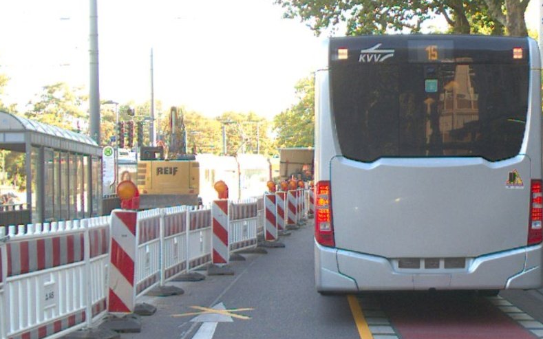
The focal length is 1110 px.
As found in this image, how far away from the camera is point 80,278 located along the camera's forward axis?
34.6 feet

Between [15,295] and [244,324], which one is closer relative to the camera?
[15,295]

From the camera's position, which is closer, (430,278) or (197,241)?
(430,278)

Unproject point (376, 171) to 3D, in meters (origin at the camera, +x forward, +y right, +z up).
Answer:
(11.52, 1.09, -0.02)

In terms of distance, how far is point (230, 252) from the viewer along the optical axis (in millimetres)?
18689

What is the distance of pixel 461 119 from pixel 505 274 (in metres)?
1.63

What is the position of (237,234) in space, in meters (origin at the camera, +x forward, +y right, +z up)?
(22.03, -0.66, -1.23)

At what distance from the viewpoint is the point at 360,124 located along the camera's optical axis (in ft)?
37.9

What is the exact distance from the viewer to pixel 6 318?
28.5 ft

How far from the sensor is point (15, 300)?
8.93 metres

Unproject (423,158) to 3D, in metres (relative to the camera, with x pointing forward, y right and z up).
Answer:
(11.49, 1.58, 0.11)

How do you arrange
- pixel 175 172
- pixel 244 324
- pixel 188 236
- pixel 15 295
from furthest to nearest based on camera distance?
pixel 175 172, pixel 188 236, pixel 244 324, pixel 15 295

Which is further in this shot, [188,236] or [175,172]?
[175,172]

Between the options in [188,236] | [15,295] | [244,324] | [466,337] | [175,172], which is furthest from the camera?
[175,172]

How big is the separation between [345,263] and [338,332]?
2.31 feet

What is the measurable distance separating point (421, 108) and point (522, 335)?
2470 millimetres

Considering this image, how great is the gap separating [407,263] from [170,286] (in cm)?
471

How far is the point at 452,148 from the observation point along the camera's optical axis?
1148 centimetres

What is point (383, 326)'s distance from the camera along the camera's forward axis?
11.7 m

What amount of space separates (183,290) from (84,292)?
14.5ft

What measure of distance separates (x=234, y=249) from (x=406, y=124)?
10439 millimetres

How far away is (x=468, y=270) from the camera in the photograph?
37.6 ft

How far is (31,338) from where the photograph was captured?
9.12 meters
